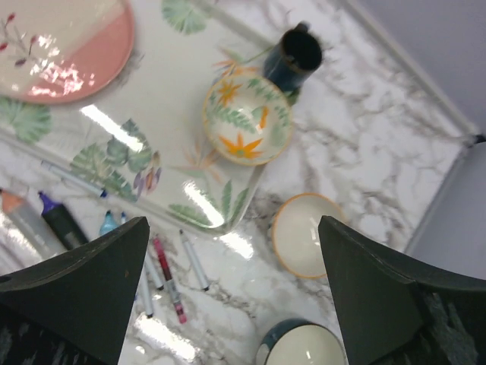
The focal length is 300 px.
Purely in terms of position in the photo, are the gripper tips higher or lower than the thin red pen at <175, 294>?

The gripper tips are higher in the photo.

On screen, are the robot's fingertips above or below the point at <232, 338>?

The robot's fingertips appear above the point at <232, 338> in the frame.

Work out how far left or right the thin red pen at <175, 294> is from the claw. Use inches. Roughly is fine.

3 in left, roughly.

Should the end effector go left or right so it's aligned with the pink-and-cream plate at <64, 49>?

Hmm, left.

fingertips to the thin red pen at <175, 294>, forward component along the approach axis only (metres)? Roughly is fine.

0.06 m ahead.

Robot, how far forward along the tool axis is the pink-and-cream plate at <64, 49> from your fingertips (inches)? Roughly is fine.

Something like 12 in.

